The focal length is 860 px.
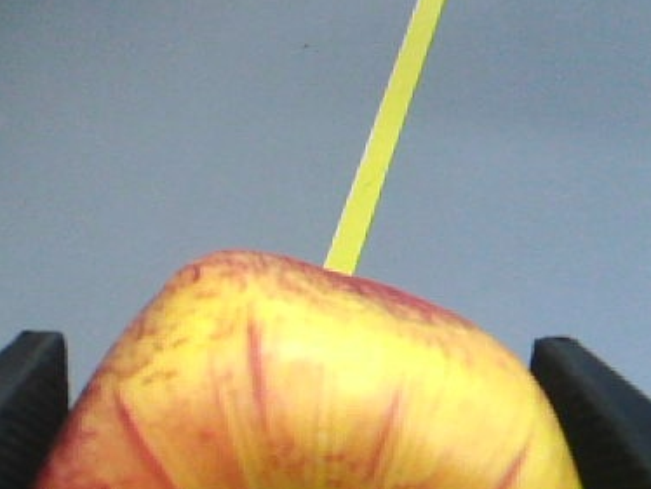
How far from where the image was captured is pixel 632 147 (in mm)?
1380

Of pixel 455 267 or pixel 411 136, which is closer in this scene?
pixel 455 267

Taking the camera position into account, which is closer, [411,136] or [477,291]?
[477,291]

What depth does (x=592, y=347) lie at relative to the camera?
48.12 inches

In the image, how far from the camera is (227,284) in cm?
10.3

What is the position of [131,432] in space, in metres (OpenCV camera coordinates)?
(-0.021, 0.020, 0.093)

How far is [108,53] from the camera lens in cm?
203.7

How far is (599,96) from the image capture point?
4.785ft

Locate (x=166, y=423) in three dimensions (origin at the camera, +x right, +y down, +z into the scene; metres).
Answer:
(-0.017, 0.019, 0.092)

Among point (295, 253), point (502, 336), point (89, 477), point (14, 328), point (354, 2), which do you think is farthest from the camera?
point (354, 2)

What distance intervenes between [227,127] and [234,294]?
166.6 cm

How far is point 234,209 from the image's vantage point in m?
1.599

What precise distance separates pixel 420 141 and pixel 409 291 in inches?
12.25

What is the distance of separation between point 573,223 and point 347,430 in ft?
4.274

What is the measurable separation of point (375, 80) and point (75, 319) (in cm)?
72.3

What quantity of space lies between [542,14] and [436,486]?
64.41 inches

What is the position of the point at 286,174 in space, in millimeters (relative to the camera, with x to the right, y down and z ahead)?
(-73, -131, 1605)

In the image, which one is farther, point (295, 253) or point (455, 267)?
point (295, 253)

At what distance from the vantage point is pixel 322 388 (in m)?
0.093

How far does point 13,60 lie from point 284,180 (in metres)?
0.980

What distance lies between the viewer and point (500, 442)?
3.68 inches

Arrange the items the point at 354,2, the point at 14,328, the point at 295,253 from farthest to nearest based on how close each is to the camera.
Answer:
the point at 354,2 → the point at 14,328 → the point at 295,253

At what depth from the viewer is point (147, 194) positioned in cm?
170.4
